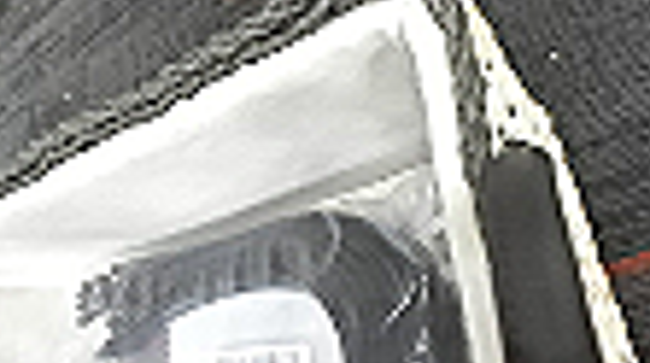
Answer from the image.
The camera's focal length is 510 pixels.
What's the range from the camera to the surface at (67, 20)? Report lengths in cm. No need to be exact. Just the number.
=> 63
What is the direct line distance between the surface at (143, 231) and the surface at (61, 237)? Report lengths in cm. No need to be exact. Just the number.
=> 4
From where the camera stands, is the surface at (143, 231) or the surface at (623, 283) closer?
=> surface at (623, 283)
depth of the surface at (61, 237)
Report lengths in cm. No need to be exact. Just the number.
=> 31
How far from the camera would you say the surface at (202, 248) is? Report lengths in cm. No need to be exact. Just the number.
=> 31
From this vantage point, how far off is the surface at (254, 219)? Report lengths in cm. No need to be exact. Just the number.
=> 30
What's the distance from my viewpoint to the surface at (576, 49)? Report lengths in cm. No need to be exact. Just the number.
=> 28
